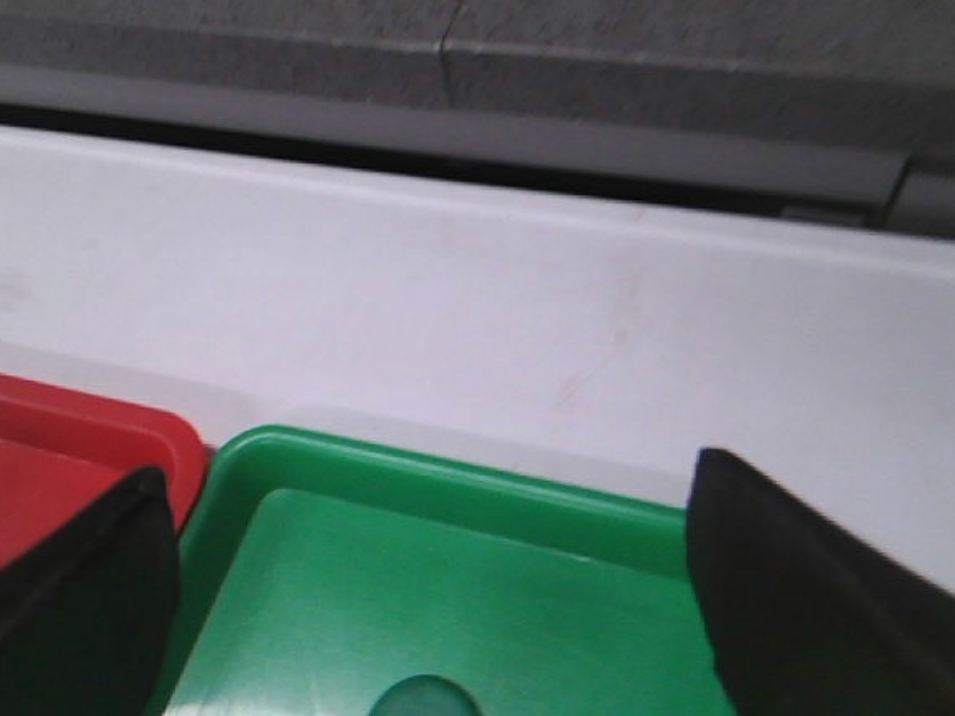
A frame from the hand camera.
Q: Robot, how far are your fingertips from the red tray near (4, 456)?
(A) 3.5 inches (B) 14.7 inches (C) 7.1 inches (D) 1.7 inches
A: B
Q: In the robot's wrist image, does the tool tip move up or down to aim at the green tray near (353, 569)?
(A) up (B) down
A: B
Q: How far must the end effector move forward until its tips are level with the green tray near (353, 569)?
(A) 4.5 inches (B) 7.6 inches
A: B
